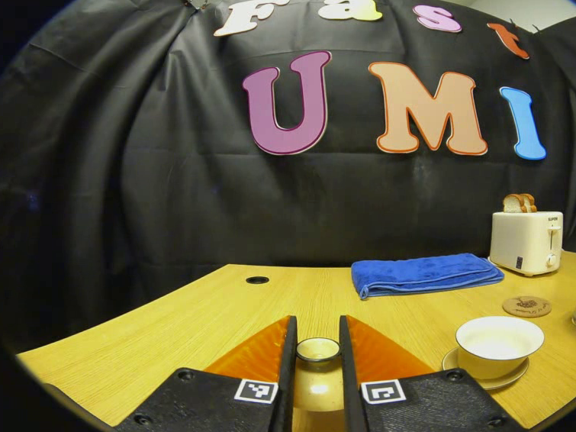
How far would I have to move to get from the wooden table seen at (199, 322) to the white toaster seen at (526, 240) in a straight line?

about 67.8 cm

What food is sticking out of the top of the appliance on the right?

Slices of bread

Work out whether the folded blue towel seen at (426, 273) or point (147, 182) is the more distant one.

point (147, 182)

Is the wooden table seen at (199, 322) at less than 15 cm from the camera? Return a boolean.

false

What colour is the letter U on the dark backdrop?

The letter U is purple.

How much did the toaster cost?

I can't tell the toaster's price from the photo.

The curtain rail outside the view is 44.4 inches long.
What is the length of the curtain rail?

The curtain rail is 44.4 inches long.

